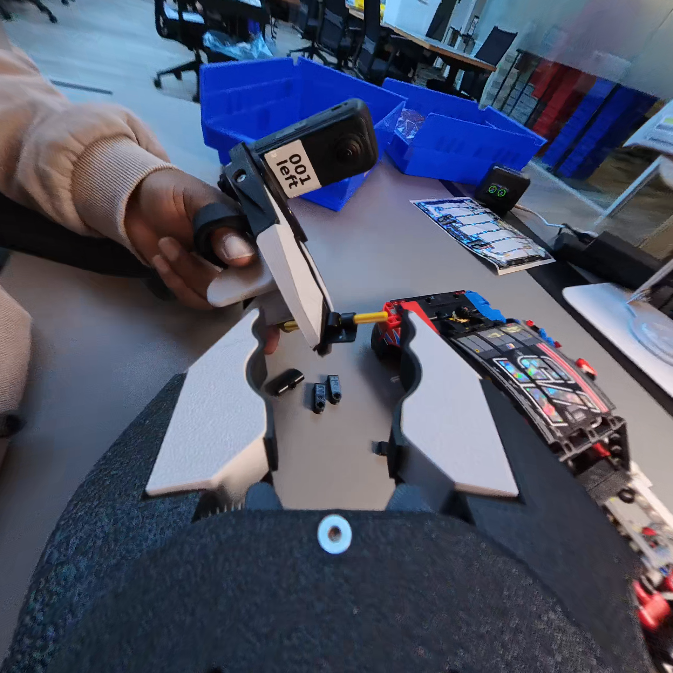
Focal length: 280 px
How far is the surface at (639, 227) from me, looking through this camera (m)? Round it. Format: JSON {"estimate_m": 3.0}
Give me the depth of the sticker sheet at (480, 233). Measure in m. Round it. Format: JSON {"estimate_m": 0.4}
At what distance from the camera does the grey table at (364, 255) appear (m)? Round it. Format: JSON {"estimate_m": 0.3}
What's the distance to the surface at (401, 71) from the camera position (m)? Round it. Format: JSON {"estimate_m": 3.1}
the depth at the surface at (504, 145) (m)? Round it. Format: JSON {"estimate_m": 0.5}
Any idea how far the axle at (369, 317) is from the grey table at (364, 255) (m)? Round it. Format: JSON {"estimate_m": 0.2}
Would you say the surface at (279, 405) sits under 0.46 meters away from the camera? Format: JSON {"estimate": true}
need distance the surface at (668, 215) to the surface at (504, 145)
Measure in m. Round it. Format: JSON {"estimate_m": 4.9}
